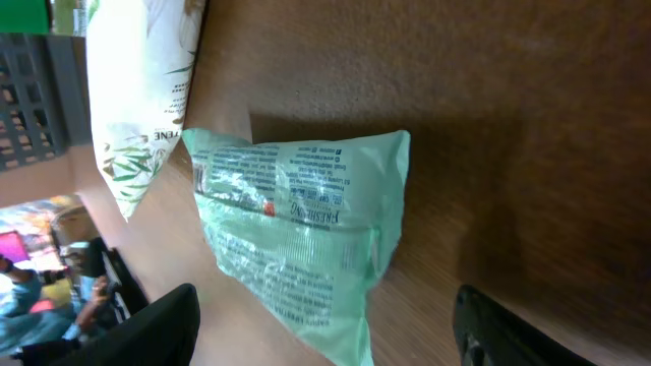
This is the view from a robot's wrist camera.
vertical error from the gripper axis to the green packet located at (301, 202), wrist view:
0.9 in up.
